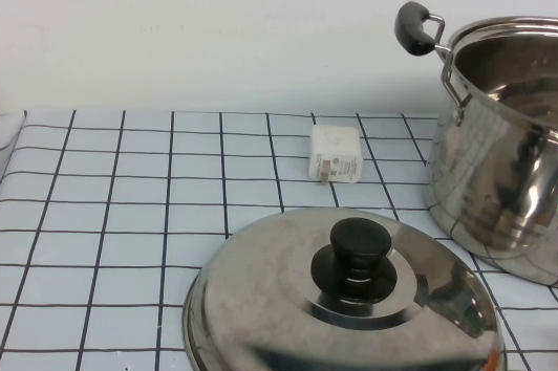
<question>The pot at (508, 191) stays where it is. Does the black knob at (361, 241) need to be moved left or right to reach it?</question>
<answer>right</answer>
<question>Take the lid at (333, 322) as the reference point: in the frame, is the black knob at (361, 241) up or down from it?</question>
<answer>up</answer>
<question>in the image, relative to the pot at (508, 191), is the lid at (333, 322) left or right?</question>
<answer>left</answer>
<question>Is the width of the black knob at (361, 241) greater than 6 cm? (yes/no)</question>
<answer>no</answer>
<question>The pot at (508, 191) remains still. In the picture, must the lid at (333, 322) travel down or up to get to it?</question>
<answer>up</answer>
